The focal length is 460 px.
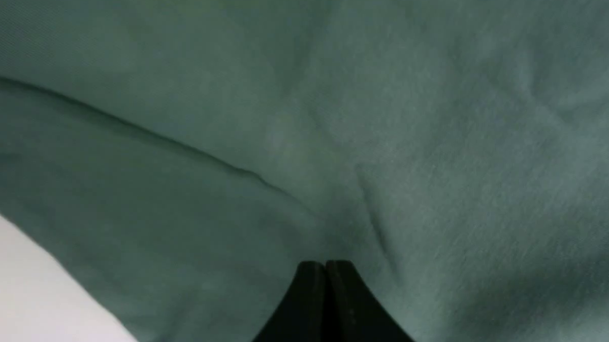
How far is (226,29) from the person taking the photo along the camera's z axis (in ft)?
0.458

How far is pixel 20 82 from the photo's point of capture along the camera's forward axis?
156mm

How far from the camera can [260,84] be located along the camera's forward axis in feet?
0.461

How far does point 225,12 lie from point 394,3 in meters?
0.050

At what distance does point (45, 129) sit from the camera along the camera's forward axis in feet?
0.511

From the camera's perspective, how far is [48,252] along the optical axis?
16.4cm

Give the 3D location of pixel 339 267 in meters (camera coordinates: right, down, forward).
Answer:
(0.008, 0.023, 0.110)

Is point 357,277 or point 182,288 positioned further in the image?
point 182,288

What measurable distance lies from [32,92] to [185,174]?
0.059 m

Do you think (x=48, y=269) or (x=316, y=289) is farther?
(x=48, y=269)

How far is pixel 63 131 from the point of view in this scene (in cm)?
15.5

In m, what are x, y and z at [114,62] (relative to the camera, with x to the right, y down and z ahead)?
(-0.060, -0.034, 0.147)

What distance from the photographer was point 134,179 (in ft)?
0.506

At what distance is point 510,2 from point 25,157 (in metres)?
0.158

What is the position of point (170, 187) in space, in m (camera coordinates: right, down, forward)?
(-0.044, 0.006, 0.153)

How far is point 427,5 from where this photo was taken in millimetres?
126

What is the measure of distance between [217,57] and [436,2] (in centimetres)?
6.5

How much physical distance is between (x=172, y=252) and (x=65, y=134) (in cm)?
5.3

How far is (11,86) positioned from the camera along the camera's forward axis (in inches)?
6.14

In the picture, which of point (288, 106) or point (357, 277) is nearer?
point (357, 277)

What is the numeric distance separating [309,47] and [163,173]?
6.3cm
